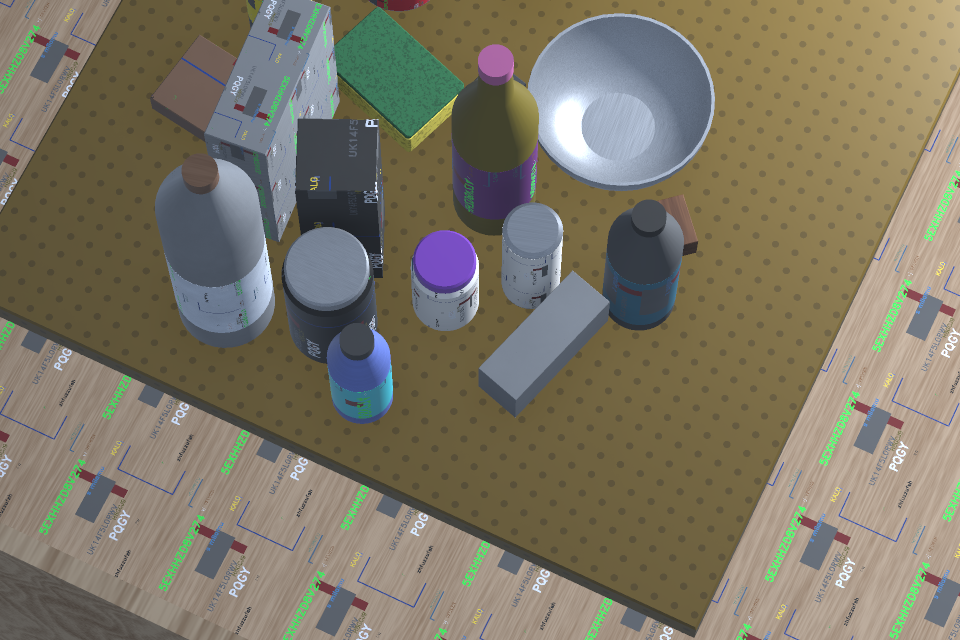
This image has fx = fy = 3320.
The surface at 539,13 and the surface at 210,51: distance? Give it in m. 0.31 m.
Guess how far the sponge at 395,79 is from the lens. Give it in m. 3.05 m.
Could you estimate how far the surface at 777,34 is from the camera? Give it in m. 3.11 m.
